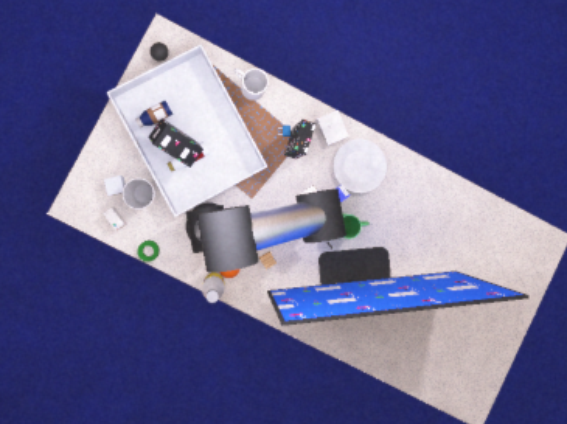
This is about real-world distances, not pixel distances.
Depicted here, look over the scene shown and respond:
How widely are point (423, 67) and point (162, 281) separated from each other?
1.502 m

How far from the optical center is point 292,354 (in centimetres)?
219.1

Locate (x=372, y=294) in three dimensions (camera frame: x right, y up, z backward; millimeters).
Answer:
(222, -206, -1264)

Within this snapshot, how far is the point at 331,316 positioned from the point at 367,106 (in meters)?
1.333

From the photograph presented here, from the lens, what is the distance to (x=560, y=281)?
2.333 metres

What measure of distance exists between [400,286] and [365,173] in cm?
37.6

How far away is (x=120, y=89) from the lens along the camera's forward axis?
136.9 centimetres

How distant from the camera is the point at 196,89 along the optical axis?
144.8cm

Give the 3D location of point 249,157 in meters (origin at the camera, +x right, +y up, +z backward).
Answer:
(-0.104, 0.165, -1.475)

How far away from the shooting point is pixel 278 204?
149.8 cm

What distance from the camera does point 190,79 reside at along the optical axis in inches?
56.86

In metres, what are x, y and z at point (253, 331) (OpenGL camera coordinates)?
(-0.129, -0.517, -2.166)

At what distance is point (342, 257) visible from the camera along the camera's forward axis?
4.980ft

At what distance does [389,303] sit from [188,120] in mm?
773

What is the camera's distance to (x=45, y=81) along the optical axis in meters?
2.016

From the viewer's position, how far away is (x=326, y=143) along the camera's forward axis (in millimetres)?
1487
